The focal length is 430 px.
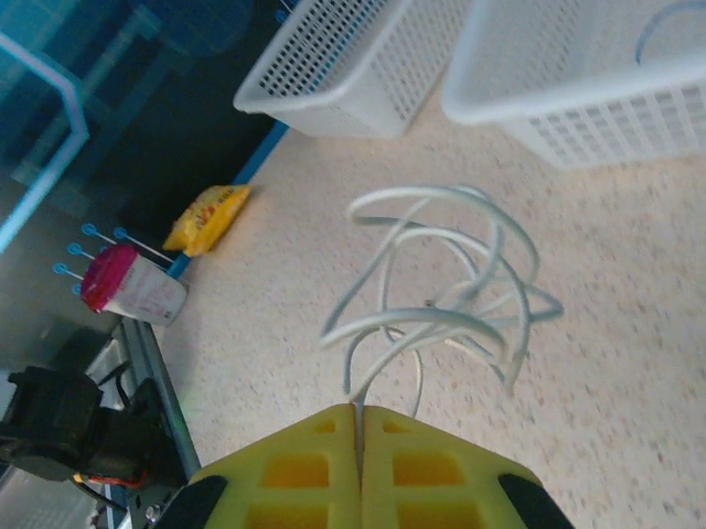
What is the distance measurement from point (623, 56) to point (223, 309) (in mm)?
466

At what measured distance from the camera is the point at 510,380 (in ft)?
0.839

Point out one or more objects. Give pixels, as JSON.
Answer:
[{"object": "whitish cable", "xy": [485, 295]}]

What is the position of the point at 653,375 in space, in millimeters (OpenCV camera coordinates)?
(153, 54, 218)

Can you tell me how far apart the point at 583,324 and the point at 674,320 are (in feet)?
0.145

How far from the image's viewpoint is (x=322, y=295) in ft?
1.371

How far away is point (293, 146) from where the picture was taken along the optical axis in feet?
2.063

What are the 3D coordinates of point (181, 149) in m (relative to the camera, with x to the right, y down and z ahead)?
(-0.272, -0.188, 0.676)

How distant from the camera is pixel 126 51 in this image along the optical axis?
0.595m

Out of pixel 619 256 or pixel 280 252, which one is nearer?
pixel 619 256

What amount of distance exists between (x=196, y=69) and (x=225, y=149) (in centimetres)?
12.4

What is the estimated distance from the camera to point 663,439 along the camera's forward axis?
20.4 cm

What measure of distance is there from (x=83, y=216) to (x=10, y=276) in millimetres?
129

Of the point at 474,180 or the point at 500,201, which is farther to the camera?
the point at 474,180

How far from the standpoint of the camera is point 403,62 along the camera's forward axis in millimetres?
409

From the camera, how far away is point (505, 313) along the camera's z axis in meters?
0.288

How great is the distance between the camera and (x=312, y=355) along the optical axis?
1.268 ft
